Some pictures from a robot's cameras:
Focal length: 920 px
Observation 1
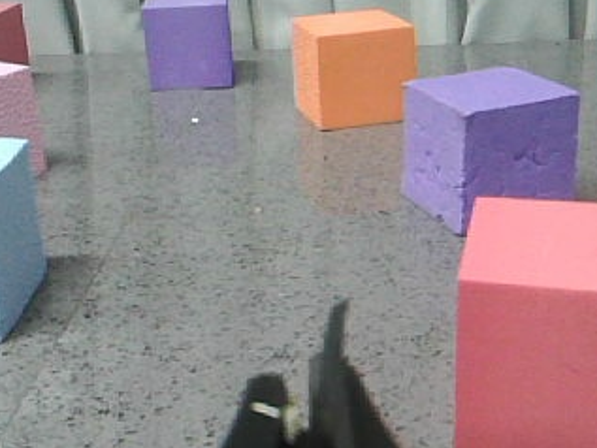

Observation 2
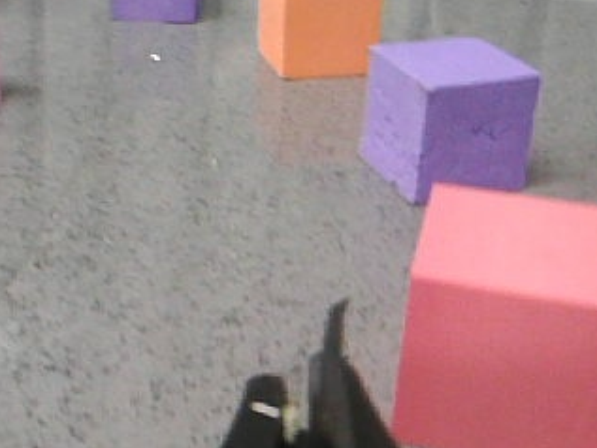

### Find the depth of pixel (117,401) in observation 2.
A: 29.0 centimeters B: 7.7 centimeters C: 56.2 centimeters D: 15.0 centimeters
A

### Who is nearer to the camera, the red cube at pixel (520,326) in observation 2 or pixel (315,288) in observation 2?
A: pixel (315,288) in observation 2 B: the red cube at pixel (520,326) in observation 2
B

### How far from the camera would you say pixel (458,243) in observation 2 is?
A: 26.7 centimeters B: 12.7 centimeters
A

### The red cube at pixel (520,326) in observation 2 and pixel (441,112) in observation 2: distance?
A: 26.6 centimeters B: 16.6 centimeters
B

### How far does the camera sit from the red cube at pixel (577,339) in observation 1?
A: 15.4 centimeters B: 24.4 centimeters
B

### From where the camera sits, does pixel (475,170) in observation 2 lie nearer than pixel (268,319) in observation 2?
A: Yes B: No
B

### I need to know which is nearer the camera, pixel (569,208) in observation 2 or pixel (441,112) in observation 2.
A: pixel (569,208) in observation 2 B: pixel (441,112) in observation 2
A

